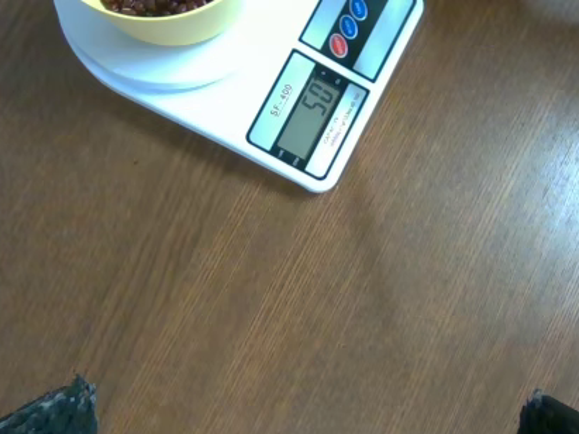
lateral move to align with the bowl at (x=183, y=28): 6.8 centimeters to the left
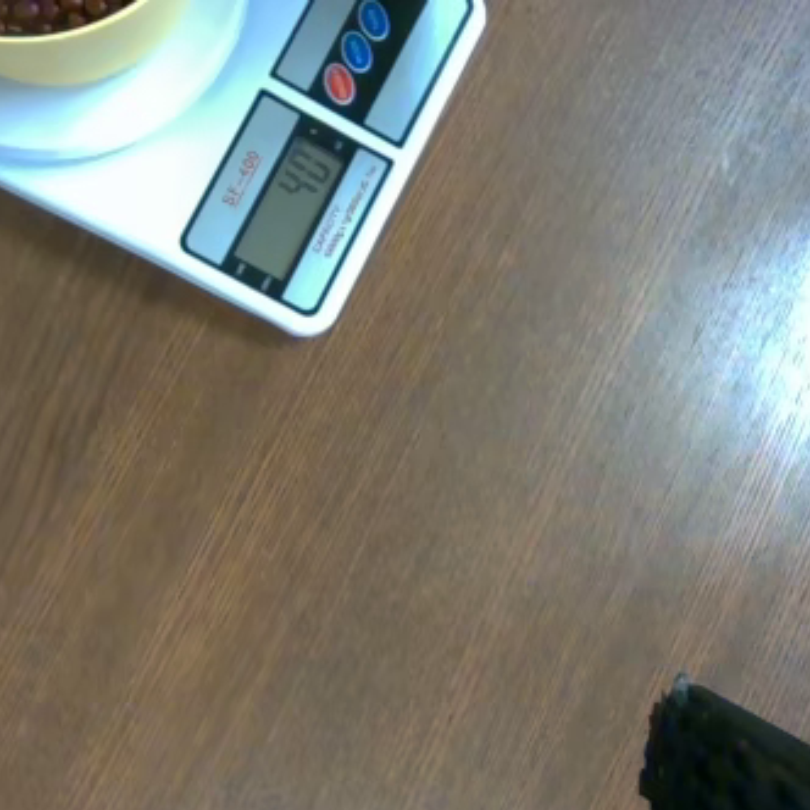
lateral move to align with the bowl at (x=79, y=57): 6.6 centimeters to the left
